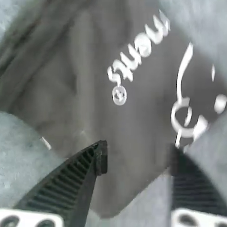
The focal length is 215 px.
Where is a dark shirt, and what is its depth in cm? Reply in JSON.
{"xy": [122, 93], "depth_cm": 19.4}
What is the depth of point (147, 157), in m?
0.195
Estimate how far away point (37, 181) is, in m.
0.216
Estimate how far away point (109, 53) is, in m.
0.188
